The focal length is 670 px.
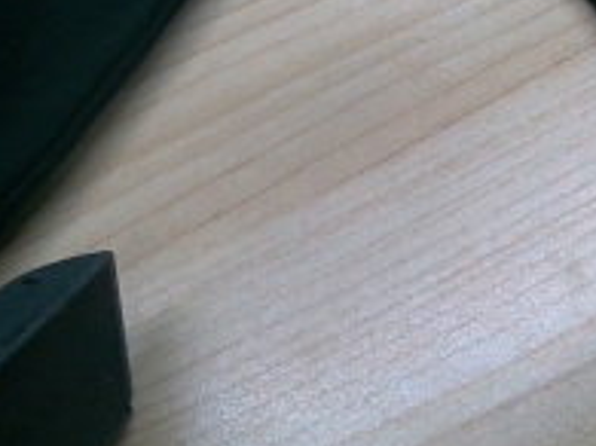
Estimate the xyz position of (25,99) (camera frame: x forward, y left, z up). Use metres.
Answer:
(0.121, 0.046, 0.021)

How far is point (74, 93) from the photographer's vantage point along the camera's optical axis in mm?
121

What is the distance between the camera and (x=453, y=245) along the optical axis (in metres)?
0.105

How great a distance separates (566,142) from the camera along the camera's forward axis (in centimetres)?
11.1

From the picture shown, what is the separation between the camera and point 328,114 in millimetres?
120

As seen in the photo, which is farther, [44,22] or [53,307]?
[44,22]

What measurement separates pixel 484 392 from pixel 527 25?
0.236ft

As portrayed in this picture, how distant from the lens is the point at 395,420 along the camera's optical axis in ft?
0.308

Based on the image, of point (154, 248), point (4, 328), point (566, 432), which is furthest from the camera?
point (154, 248)

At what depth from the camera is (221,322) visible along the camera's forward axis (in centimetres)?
10.4

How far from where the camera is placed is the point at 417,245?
0.348 ft

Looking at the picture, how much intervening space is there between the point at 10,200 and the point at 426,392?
2.90 inches

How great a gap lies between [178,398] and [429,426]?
0.037 metres

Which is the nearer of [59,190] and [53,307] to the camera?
[53,307]

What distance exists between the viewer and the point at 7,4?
0.130m

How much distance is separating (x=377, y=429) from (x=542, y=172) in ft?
0.168

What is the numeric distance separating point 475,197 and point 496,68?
28 millimetres

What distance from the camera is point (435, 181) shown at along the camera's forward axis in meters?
0.111

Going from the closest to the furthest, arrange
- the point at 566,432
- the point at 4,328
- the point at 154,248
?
the point at 4,328, the point at 566,432, the point at 154,248

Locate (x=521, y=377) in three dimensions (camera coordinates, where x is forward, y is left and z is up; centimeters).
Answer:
(9.4, -3.3, -2.3)

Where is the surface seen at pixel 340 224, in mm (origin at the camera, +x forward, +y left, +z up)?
(110, -7, 0)

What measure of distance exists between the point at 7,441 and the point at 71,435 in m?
0.011
